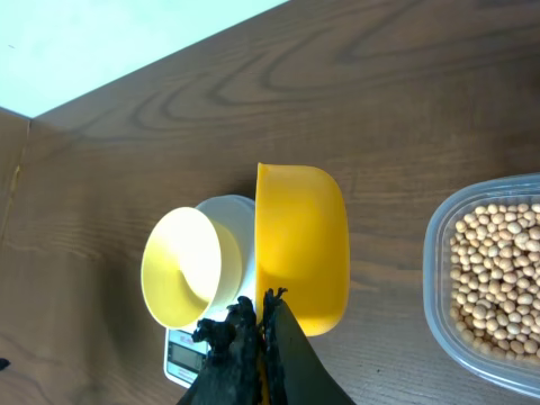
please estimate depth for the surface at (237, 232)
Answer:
37.6 cm
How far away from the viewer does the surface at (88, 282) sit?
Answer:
59.9 cm
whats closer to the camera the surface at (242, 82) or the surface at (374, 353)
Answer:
the surface at (374, 353)
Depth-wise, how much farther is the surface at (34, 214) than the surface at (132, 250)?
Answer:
24.8 cm
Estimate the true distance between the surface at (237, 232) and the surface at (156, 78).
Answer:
36.9 cm
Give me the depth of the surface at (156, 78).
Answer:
60.6 cm
